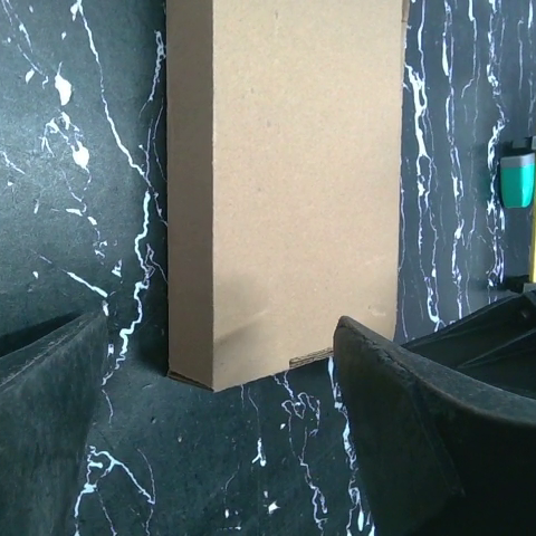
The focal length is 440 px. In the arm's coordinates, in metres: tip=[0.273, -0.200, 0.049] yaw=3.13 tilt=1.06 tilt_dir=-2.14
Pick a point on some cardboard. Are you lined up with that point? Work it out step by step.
Cardboard: at (284, 88)
Going straight down, the gripper lands at: (198, 322)
Offset right in the image ≈ 0.036 m
Offset up in the image ≈ 0.088 m
Image right, in the arm's axes = (cos(yaw), sin(yaw)) = (cos(3.13), sin(3.13)) = (-1.000, 0.012)
Image up, in the arm's axes = (-sin(yaw), cos(yaw)) = (-0.012, -1.000)
Move = offset right · image right + offset up · image up = 0.036 · (-1.000, 0.012) + 0.088 · (-0.012, -1.000) = (-0.037, -0.088) m
Target = tip + move = (0.273, -0.200) + (-0.037, -0.088) = (0.236, -0.288) m
Length of the move = √((-0.037)² + (-0.088)²) = 0.095 m
Lined up (within 0.02 m)? 0.095 ≥ 0.02, so no
